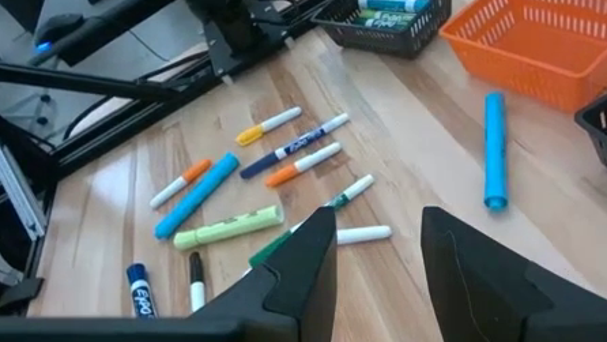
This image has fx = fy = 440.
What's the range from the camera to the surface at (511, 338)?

6.2 centimeters

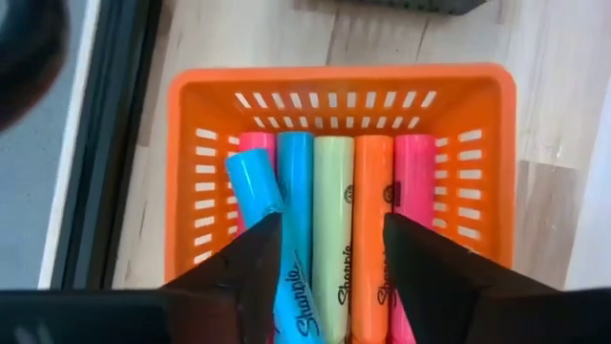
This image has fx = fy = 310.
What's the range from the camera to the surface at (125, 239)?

16.8 centimeters

